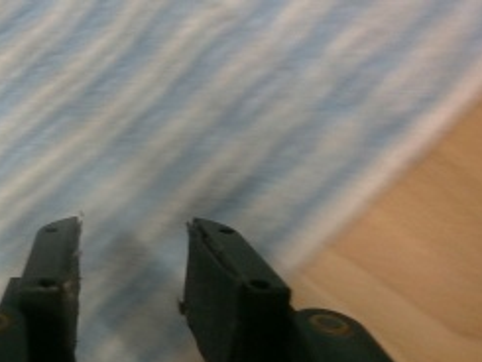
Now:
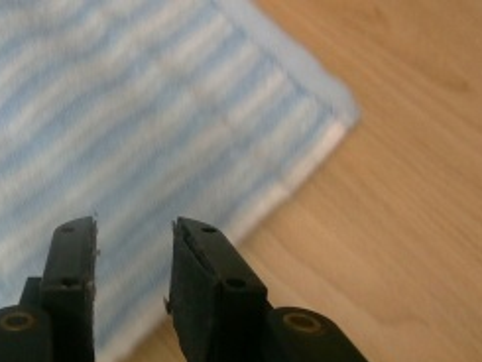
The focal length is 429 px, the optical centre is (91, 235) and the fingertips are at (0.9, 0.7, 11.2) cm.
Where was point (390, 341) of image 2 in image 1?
[471, 356]
